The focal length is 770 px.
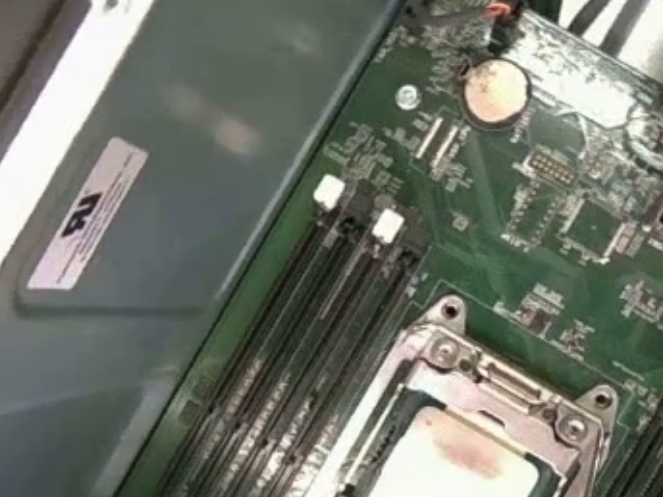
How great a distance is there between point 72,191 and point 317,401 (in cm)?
12.8

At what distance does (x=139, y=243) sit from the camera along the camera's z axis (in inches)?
6.65

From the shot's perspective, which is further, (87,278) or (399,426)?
(399,426)

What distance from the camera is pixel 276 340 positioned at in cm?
24.6

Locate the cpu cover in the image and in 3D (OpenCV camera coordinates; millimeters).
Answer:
(517, 399), at (57, 47, 229)

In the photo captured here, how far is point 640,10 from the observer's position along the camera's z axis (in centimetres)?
25.4

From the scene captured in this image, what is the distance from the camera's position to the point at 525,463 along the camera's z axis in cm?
22.5

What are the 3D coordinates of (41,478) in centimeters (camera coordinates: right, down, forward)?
(-7.2, 5.8, 19.6)

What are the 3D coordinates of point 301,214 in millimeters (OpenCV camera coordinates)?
(-9, -11, 249)

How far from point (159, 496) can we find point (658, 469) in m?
0.16

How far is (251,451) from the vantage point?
241mm

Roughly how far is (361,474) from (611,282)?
0.327 feet

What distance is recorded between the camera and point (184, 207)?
7.10 inches

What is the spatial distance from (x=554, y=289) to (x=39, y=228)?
6.67 inches

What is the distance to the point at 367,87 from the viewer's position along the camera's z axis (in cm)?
25.0

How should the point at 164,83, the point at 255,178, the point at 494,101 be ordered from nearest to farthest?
the point at 164,83 → the point at 255,178 → the point at 494,101

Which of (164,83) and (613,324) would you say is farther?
(613,324)

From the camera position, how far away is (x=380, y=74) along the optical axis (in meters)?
0.25
